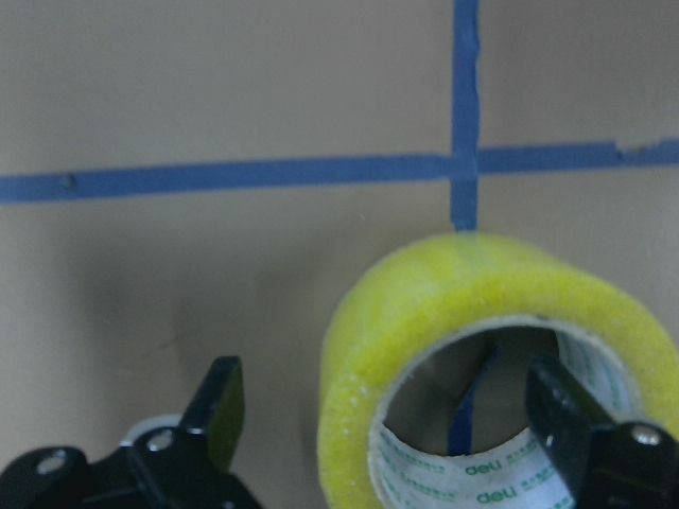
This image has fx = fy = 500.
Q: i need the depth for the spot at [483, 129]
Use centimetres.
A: about 17.0 cm
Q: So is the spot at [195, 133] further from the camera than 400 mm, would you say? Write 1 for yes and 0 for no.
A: 0
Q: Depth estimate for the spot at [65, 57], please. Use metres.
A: about 0.160 m
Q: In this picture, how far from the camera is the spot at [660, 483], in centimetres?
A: about 8.7 cm
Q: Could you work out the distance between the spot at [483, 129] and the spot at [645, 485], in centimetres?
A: about 11.8 cm
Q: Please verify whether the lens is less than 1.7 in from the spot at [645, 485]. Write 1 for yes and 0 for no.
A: 0
